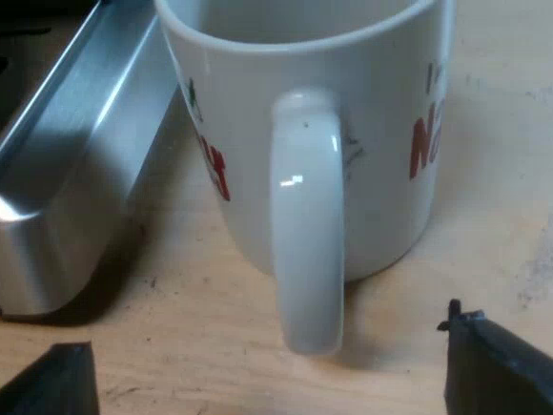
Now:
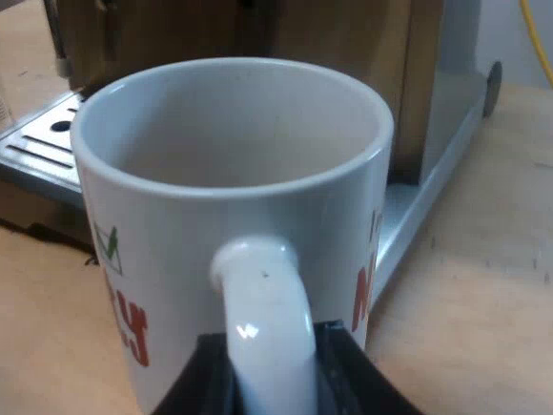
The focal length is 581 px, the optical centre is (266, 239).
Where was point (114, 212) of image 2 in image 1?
moved
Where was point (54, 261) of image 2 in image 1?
out of view
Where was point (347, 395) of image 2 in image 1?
on the gripper
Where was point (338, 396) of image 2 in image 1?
on the gripper
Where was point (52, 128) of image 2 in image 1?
out of view
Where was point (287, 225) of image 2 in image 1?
moved
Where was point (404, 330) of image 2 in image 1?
[190, 218]
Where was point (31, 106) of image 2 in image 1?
out of view
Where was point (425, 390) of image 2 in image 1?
[233, 298]
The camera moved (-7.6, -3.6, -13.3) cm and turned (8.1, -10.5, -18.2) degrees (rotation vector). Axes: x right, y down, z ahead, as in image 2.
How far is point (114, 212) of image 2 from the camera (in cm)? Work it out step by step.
Same point in image 1: it moved, so can't triangulate
Depth by eye ≈ 13.0 cm
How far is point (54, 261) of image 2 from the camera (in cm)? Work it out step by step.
Same point in image 1: out of view, so can't triangulate
Depth by eye ≈ 42.9 cm
